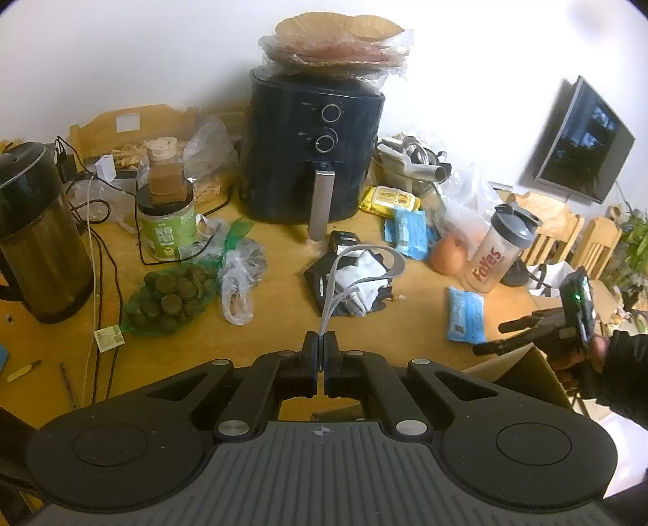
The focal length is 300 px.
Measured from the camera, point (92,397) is 10.8 inches away.
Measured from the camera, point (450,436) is 2.0 inches away.
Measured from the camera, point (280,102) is 15.7 inches away.
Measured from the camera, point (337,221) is 23.4 inches away.
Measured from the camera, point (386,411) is 2.5 inches away.
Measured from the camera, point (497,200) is 23.4 inches away.
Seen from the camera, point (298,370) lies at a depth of 3.9 inches.
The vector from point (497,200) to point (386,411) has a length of 27.0 inches.
